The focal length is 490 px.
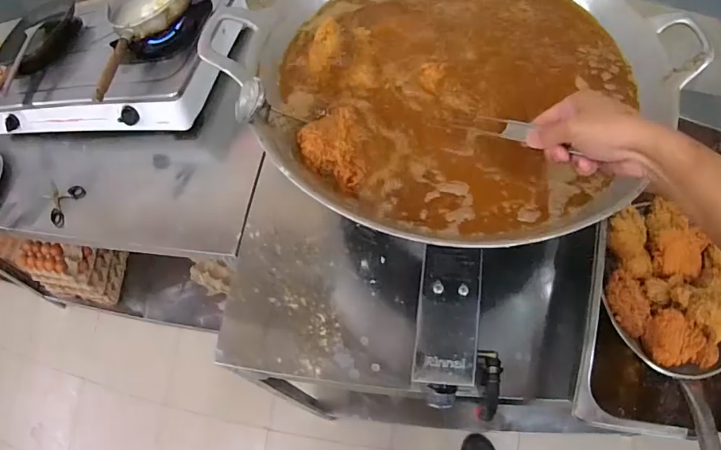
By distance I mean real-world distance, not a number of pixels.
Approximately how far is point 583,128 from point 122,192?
0.93 m

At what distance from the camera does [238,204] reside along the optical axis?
104.1 cm

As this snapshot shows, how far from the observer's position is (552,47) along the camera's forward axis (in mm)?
595

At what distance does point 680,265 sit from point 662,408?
21.2cm

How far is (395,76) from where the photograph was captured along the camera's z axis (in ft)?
1.96

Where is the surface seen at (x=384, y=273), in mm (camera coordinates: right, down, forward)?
(38, 76, 766)

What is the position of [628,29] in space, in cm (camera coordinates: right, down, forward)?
(36.9, -27.6, 56.3)

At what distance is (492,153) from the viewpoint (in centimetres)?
52.6

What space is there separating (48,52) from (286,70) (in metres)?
0.84

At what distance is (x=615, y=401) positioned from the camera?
60.8cm

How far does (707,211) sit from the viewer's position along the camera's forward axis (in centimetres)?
30.2

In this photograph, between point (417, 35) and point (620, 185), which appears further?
point (417, 35)

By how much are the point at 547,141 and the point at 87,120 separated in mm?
935

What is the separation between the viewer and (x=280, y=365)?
703mm

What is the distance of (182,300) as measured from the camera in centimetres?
150.5

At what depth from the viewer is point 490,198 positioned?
50.3 cm

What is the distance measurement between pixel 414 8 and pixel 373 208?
1.091 ft

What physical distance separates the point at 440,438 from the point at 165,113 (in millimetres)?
1170

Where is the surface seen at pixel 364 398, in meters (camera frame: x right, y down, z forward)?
(0.008, 0.540, 1.445)
